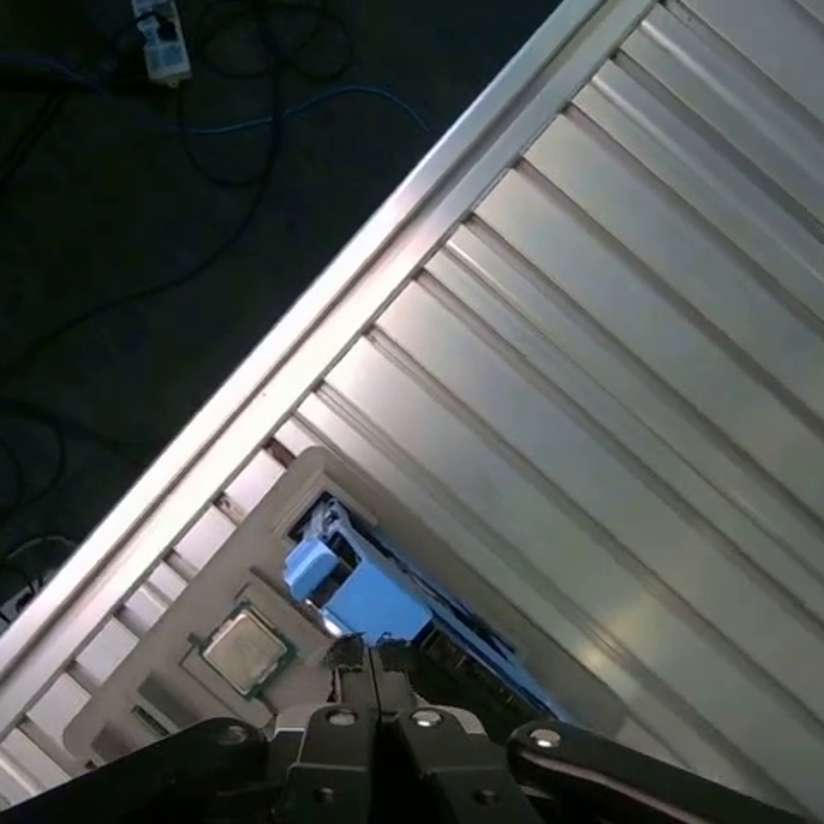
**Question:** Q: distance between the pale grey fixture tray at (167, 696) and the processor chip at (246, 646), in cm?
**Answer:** 4.8cm

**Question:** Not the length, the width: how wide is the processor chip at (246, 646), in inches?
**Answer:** 1.5in

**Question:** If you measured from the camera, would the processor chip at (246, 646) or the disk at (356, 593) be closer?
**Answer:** The disk

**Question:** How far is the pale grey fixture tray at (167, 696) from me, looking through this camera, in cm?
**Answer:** 34.0cm

